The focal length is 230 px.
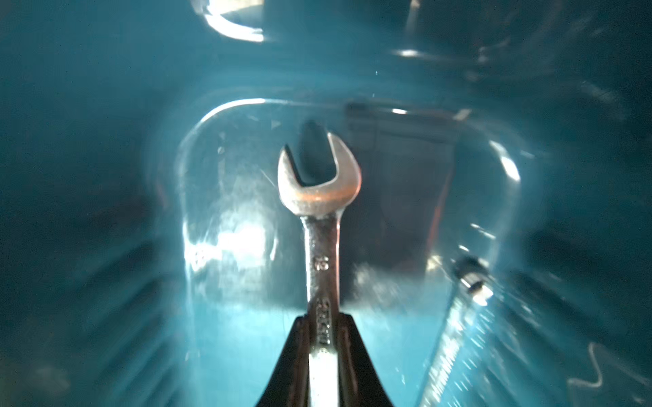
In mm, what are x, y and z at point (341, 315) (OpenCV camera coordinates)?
(8, 42, 91)

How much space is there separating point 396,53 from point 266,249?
83 millimetres

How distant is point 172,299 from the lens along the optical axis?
10.6 cm

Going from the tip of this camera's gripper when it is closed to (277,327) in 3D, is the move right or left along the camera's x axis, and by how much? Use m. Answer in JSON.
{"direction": "left", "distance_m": 0.022}

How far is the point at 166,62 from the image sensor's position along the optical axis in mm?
65

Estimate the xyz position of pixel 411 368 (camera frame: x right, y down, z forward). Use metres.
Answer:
(0.047, 0.083, 0.120)

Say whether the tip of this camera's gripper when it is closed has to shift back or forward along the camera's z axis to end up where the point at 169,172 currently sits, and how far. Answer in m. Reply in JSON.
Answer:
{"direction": "back", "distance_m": 0.018}

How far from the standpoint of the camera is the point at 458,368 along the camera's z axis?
0.121 m

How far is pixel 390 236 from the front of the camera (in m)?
0.096

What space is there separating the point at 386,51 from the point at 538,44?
45 millimetres

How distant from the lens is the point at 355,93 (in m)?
0.072

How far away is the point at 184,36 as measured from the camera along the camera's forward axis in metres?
0.064

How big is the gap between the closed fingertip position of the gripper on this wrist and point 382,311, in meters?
0.032

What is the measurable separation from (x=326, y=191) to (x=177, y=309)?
0.303 ft

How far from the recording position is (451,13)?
66mm

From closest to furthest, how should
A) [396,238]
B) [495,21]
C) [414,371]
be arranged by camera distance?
[495,21], [396,238], [414,371]

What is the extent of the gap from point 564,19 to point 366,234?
0.086 meters

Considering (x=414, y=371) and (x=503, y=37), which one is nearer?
(x=503, y=37)

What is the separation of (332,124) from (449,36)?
0.042m

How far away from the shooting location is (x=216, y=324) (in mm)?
112

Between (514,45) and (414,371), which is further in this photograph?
(414,371)

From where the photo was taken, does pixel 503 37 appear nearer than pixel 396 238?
Yes

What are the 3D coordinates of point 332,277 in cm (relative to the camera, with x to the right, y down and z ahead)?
(0.4, 2.5, 8.1)

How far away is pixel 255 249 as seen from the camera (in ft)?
0.325

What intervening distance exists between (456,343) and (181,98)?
0.154 metres

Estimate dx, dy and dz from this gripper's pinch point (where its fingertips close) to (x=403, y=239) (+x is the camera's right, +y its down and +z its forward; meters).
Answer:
(0.034, -0.035, 0.002)

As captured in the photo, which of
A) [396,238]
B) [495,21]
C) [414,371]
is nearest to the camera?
[495,21]
